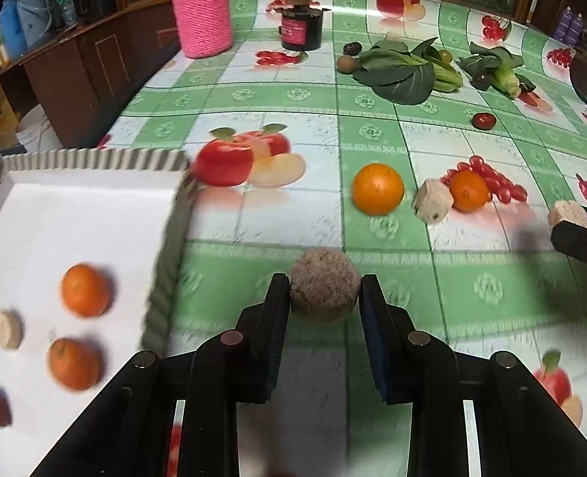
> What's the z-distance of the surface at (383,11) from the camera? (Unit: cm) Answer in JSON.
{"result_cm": 38.1}
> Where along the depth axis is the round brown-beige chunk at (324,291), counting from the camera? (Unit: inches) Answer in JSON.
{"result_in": 4.4}
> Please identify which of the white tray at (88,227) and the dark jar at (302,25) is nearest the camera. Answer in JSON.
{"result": "white tray"}
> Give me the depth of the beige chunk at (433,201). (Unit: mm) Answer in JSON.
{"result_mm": 175}
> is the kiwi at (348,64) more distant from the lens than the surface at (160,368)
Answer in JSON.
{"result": true}
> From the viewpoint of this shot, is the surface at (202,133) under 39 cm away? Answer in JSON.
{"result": true}
